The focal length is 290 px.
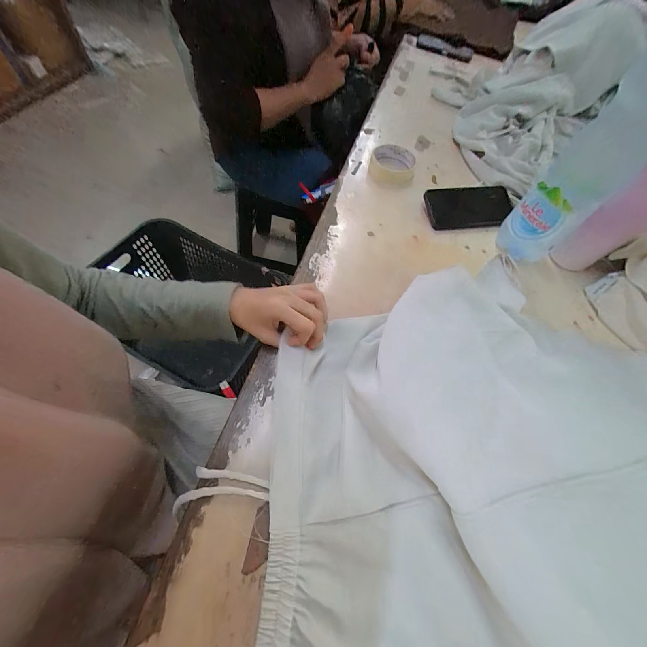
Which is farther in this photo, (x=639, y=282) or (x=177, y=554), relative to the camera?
(x=639, y=282)

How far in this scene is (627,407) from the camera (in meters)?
0.316

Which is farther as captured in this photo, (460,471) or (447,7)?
(447,7)

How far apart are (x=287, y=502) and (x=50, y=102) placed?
2679 mm

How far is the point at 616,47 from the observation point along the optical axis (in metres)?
0.582

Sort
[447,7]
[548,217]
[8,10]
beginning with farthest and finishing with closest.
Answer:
1. [8,10]
2. [447,7]
3. [548,217]

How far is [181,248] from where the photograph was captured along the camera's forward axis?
1.007 meters

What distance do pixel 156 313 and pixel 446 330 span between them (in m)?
0.351

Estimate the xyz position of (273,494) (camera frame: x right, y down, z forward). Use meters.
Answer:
(-0.048, 0.165, 0.281)

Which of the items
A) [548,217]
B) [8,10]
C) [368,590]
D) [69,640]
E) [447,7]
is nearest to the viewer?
[368,590]

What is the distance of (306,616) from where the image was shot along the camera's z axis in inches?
9.38

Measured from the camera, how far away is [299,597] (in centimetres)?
24.4

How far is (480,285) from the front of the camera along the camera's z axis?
40.0 cm

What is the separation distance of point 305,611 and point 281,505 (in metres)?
0.078

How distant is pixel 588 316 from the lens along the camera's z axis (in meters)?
0.435

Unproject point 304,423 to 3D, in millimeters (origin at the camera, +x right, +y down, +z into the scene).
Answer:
(-21, 109, 317)

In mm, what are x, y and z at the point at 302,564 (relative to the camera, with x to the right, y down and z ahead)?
(-18, 212, 256)

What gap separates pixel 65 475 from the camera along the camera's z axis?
0.237 meters

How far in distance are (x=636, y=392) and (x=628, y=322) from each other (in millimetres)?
135

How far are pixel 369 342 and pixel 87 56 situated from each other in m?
2.813

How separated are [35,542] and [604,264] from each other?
75.2 cm

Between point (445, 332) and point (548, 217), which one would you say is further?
point (548, 217)

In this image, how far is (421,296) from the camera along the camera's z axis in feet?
1.246
